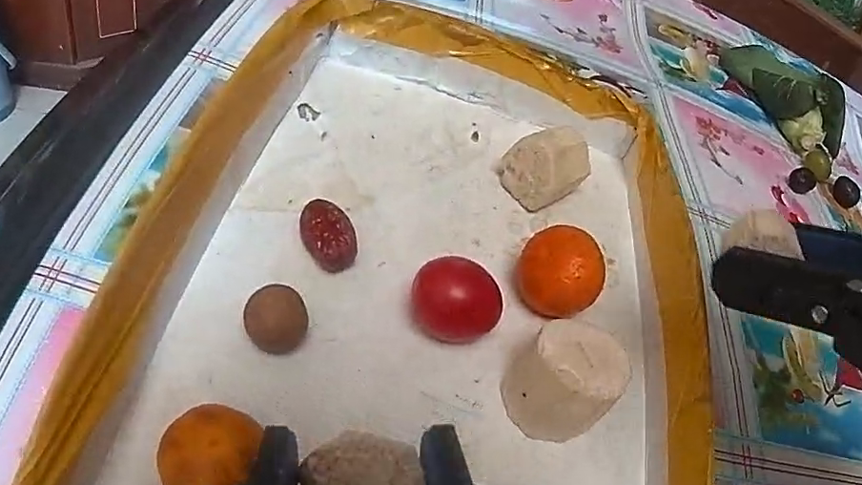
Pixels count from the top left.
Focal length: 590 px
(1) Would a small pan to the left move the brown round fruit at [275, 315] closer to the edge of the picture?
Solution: no
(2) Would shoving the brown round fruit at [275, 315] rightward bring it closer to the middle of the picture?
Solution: yes
